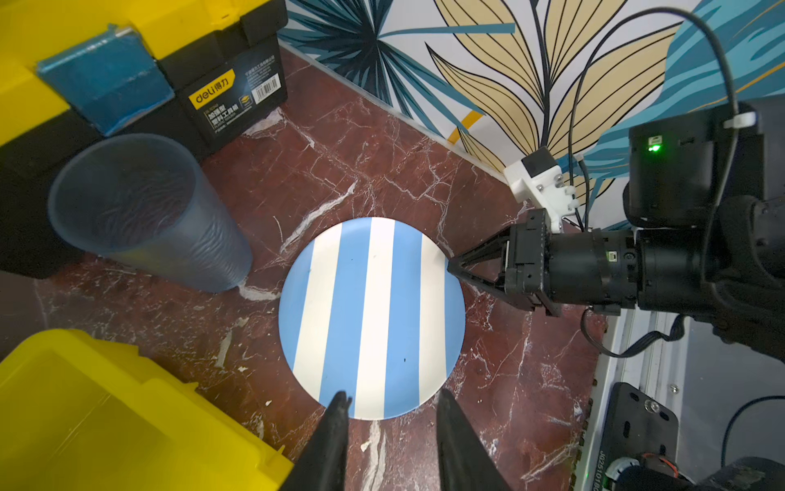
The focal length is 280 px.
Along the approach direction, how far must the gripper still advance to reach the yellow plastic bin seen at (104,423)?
90 mm more.
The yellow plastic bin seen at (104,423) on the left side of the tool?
yes
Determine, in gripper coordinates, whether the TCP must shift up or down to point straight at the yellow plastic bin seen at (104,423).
It's down in the gripper's frame.
